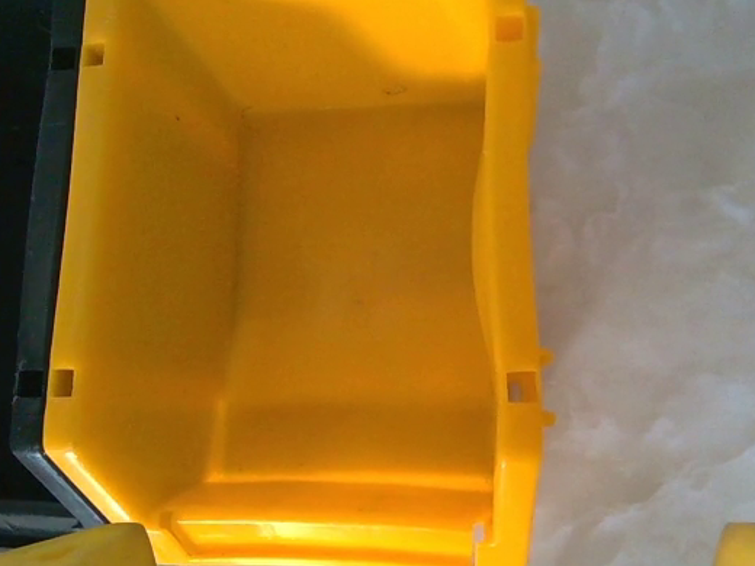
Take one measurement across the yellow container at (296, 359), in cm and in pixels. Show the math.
Actual size ≈ 12.0 cm
Edge pixels: (63, 259), (532, 282)
Size in pixels = √((532 - 63)² + (282 - 259)²) = 470 px
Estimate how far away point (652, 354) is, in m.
0.20
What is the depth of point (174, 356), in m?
0.18
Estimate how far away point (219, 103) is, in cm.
20.5
